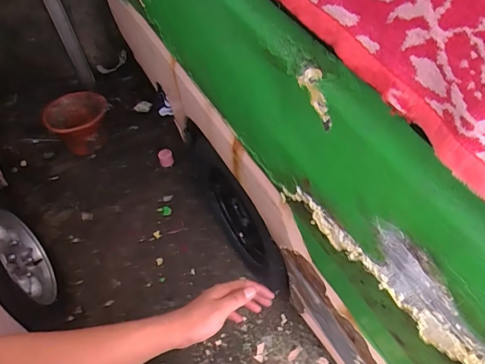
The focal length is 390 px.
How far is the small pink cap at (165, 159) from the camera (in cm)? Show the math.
Edge pixels: (163, 148), (169, 167)
Actual size ≈ 9.0 cm
Apparent size = √((169 − 163)² + (167 − 148)²) = 20 px
Distance = focal length × actual size ÷ apparent size = 390 × 9.0 ÷ 20 = 175.5 cm
